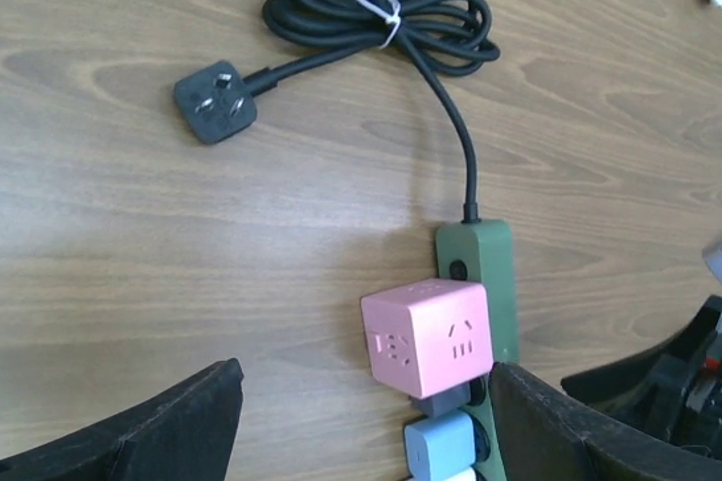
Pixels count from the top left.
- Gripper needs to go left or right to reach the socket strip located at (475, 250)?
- right
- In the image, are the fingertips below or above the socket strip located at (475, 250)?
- below
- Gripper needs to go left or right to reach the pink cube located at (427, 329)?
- right
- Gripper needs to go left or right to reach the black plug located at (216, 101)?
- left
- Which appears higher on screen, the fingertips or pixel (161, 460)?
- the fingertips
